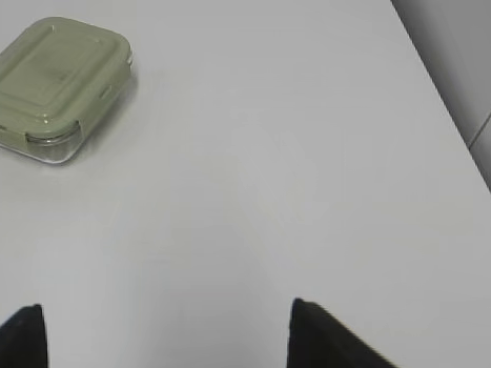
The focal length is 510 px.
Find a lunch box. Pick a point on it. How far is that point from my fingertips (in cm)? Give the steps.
Where the fingertips would meet: at (167, 341), depth ≈ 12.1 cm
Lunch box: at (49, 89), depth ≈ 42.0 cm
Ahead = object depth - fingertip depth = 42.0 - 12.1 = 29.9 cm
Right of the fingertips ≈ -9.8 cm
Down from the fingertips ≈ -14.2 cm
Distance = sqrt(ahead^2 + right^2 + down^2) = sqrt(29.9^2 + (-9.8)^2 + (-14.2)^2) = 34.5 cm
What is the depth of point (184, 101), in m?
0.50
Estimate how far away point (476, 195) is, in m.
0.44
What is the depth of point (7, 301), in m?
0.38
